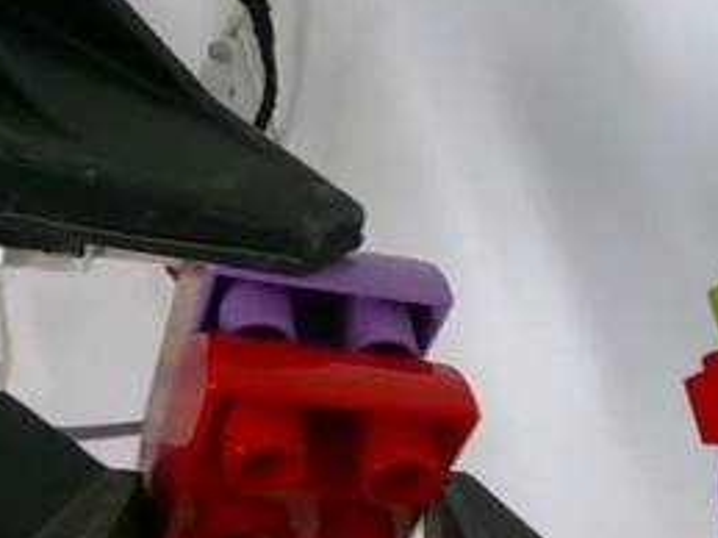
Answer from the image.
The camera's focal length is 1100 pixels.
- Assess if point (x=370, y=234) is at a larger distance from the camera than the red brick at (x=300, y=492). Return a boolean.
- true
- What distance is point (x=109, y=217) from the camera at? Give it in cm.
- 12.6 centimetres
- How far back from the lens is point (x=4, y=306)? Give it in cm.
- 97.6 centimetres
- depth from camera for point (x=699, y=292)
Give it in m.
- 0.337 metres
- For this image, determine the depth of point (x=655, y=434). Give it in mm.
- 345 millimetres
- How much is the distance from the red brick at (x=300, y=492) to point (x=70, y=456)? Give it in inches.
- 3.0 inches
